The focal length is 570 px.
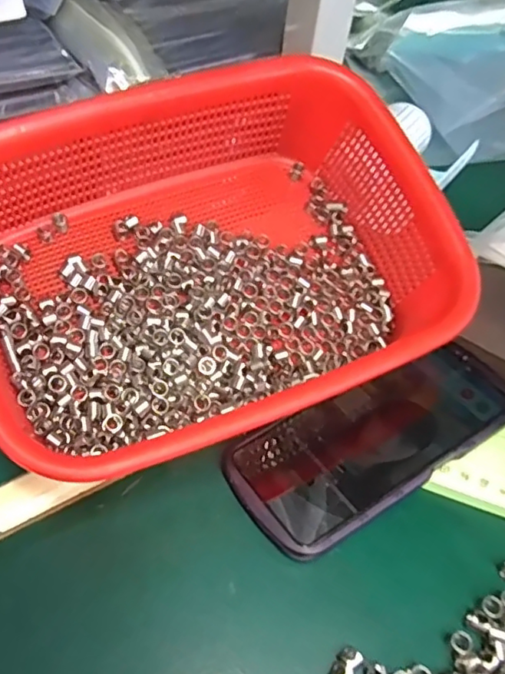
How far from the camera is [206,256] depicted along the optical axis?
38.3 centimetres

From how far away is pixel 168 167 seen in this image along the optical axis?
1.335 feet

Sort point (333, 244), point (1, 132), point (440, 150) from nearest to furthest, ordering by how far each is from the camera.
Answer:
1. point (1, 132)
2. point (333, 244)
3. point (440, 150)

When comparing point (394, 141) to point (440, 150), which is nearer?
point (394, 141)

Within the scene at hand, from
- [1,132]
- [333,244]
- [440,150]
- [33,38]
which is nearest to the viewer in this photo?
[1,132]

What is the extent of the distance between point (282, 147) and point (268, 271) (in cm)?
10.6

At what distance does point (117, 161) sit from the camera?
1.242ft

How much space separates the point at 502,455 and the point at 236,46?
1.015 feet

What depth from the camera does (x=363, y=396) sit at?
13.94 inches

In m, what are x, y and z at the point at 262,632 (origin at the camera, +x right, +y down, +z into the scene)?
(0.006, 0.149, 0.277)

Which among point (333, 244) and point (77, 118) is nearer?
point (77, 118)

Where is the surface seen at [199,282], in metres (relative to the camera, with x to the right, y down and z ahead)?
(-0.035, -0.034, 0.372)

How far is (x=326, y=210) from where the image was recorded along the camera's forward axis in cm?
42.3

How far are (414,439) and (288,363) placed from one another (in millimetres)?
88

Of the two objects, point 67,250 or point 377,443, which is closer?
point 377,443

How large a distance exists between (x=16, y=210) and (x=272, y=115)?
18.3cm

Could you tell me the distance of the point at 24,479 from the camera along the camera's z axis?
0.32 metres

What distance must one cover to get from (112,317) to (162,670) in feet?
0.66

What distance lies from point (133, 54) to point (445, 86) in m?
0.34

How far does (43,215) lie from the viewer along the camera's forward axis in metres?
0.38

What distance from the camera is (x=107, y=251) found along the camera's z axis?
1.221 ft

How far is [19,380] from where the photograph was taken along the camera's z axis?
0.32m

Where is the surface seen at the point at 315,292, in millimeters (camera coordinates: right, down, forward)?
(40, -28, 391)
